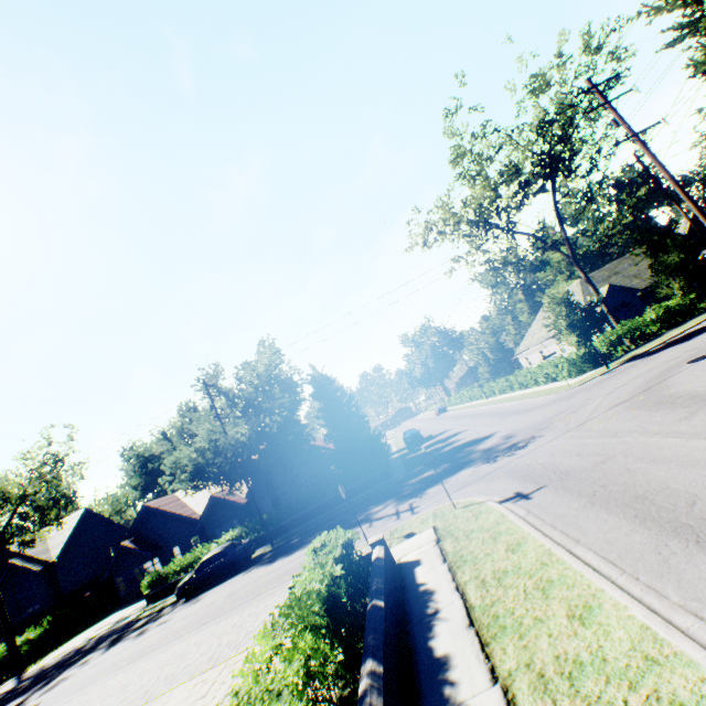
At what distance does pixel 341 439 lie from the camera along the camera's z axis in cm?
2877

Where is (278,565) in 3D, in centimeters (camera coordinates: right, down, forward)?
(-364, 1038, 1725)

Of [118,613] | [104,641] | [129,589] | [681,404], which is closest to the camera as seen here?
[681,404]

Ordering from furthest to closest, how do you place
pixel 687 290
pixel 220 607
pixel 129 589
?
pixel 129 589 > pixel 687 290 > pixel 220 607

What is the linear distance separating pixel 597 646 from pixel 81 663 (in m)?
25.8

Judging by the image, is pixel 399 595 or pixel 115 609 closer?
pixel 399 595

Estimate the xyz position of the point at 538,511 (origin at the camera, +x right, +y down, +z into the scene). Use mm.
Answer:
(4644, 3955, 8820)

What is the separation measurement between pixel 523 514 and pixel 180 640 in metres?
13.8

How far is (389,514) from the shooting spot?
15.8 metres

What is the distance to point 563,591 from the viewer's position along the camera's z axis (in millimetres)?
5520

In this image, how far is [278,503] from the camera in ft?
92.6

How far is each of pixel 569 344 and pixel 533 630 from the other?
2256 cm

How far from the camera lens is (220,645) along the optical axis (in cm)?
1086

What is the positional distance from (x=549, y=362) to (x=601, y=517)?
79.0ft

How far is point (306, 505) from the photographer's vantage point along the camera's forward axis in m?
26.0

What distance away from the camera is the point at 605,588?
16.9 ft

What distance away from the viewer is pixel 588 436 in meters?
12.2

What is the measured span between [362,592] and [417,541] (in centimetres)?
338

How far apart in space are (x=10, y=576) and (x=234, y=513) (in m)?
23.5

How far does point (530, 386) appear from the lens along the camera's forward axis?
34.1 metres

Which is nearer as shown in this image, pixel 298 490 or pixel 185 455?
pixel 185 455

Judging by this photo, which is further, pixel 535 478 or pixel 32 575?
pixel 32 575

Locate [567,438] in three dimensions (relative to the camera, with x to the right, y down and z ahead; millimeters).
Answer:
(8025, 3198, 13203)
